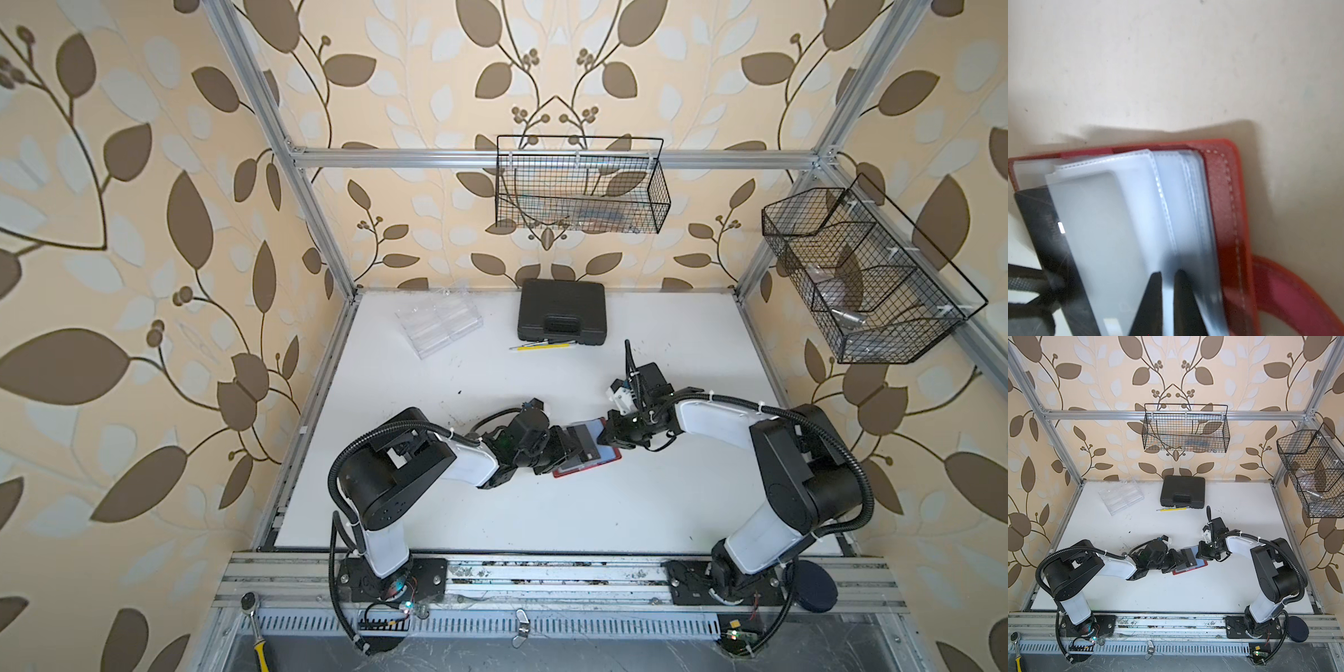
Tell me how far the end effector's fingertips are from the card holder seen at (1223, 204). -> 4.5 cm from the fingertips.
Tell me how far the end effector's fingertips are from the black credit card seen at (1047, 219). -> 7.1 cm from the fingertips.
